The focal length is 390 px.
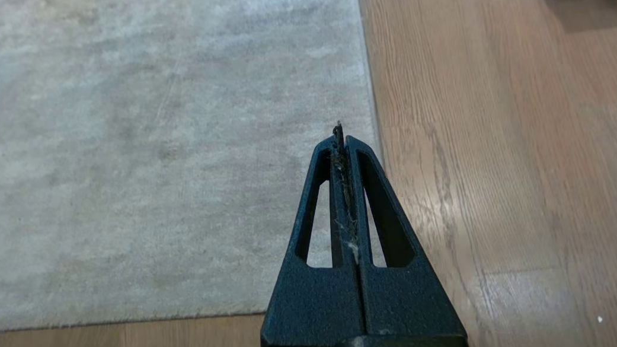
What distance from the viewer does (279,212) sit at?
728 millimetres

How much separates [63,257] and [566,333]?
2.963ft

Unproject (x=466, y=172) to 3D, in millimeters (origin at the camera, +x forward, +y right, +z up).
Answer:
(722, 298, 2)

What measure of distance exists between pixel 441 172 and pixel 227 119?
1.487 feet

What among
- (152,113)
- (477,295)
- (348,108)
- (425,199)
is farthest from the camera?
(152,113)

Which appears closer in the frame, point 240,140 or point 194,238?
point 194,238

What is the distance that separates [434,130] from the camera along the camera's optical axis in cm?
76.5

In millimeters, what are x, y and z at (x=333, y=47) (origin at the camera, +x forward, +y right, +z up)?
(868, 57, 285)

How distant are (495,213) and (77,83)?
0.970 meters

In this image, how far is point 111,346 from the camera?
0.682 m

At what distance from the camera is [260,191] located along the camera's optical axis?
2.461 feet

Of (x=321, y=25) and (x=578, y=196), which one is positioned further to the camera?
(x=321, y=25)

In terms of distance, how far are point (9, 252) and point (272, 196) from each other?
548mm

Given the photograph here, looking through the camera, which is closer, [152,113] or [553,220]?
[553,220]

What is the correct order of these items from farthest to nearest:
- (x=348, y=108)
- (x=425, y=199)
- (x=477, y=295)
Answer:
(x=348, y=108) > (x=425, y=199) > (x=477, y=295)

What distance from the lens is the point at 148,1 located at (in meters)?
1.008

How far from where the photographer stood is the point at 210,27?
37.09 inches

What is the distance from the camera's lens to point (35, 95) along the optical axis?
924 mm

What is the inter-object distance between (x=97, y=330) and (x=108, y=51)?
654mm

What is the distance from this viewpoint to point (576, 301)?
613mm

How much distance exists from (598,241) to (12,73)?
4.383 ft

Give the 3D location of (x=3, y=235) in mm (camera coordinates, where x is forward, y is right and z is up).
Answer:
(788, -630, -127)

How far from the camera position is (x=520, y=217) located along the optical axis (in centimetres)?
67.6
